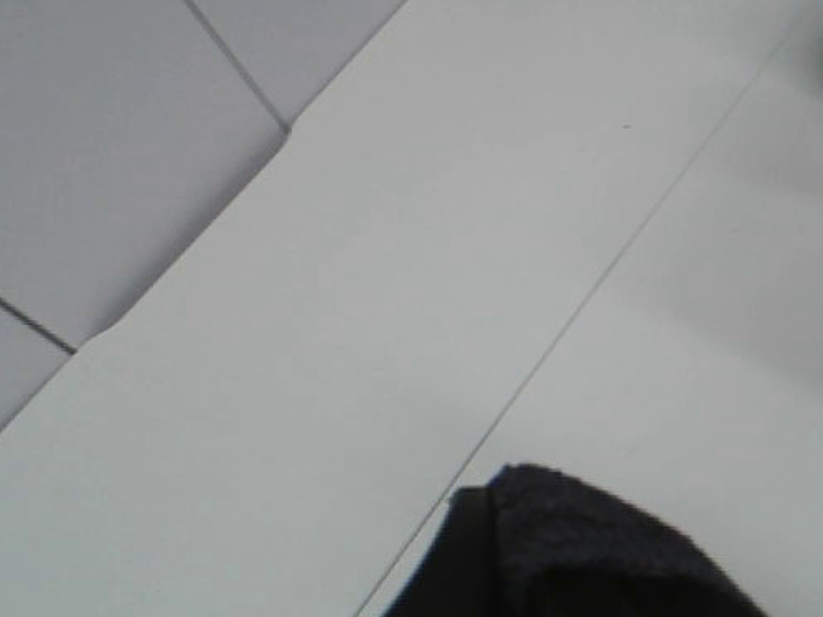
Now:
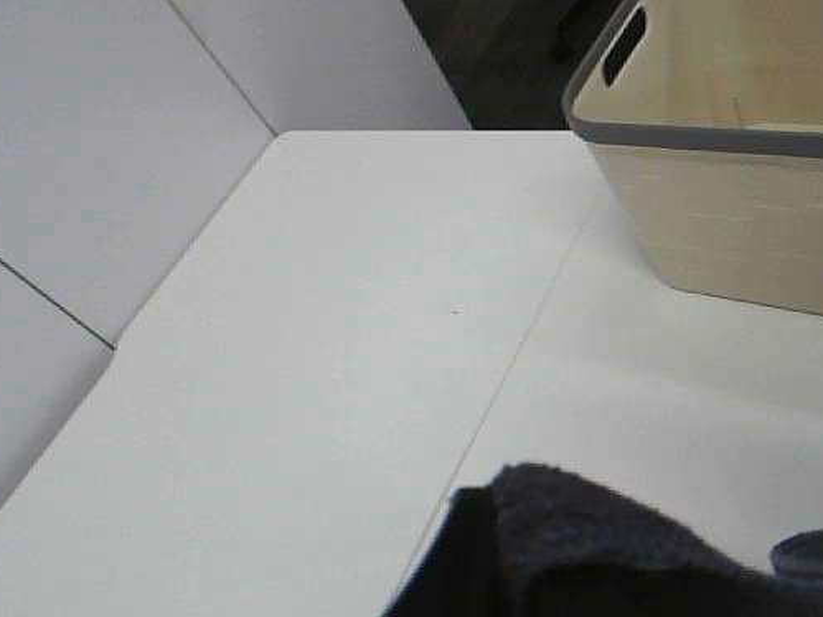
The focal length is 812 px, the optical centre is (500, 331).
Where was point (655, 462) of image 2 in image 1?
[818, 280]
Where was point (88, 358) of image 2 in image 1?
[263, 138]
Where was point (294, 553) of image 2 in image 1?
[455, 321]
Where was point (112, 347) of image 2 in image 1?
[287, 129]
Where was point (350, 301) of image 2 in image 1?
[522, 106]
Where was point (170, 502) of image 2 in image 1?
[341, 266]
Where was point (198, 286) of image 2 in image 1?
[371, 79]
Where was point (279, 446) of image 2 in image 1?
[445, 230]
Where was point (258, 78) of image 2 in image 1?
out of view
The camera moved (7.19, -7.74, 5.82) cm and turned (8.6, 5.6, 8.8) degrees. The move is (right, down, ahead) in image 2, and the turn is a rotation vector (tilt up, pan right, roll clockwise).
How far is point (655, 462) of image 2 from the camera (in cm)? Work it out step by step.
Same point in image 1: (818, 280)
Lens distortion: small
With the camera's turn undone = (818, 280) rotated by (-8.6, -5.6, -8.8) degrees = (727, 361)
Parallax in y = 361 − 462 = -101 px
Pixels from centre = 361 − 331 = 30 px
Depth = (focal length × move down − pixels from centre × move ahead) ÷ parallax = (812 × (-7.74) − 30 × 5.82) ÷ (-101) = (-6284.88 − 174.6) ÷ (-101) = -6459.48 ÷ (-101) = 64.0 cm
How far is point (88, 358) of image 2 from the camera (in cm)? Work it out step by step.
Same point in image 1: (263, 138)
Lens distortion: small
With the camera's turn undone = (263, 138) rotated by (-8.6, -5.6, -8.8) degrees = (162, 303)
Parallax in x = 162 − 88 = 74 px
Pixels from centre = 162 − 500 = -338 px
Depth = (focal length × move right − pixels from centre × move ahead) ÷ parallax = (812 × 7.19 − (-338) × 5.82) ÷ 74 = (5838.28 − (-1967.16)) ÷ 74 = 7805.44 ÷ 74 = 105.5 cm
